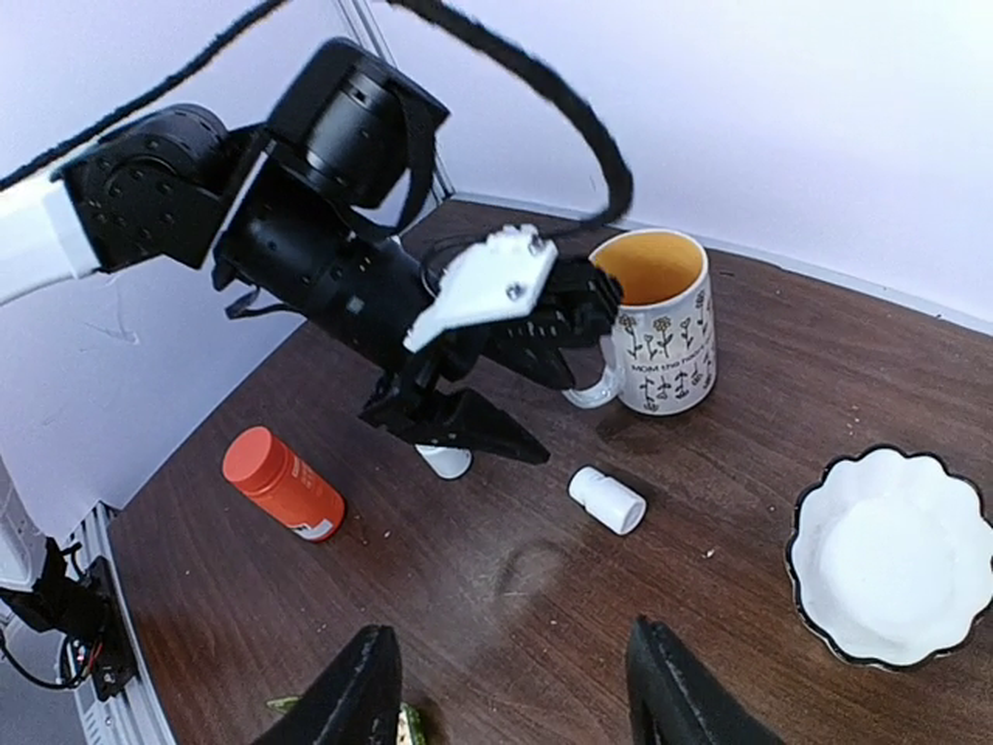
<question>Using camera axes x forward, y right, z up, what displacement in centimetres would take the gripper's fingertips to the bottle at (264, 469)?</question>
<answer>(26.9, -18.1, -2.1)</answer>
<question>the fingertips are the origin. camera axes are x forward, y right, z up. where is the cup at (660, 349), in centimetres?</question>
<answer>(25.0, 10.2, 6.7)</answer>
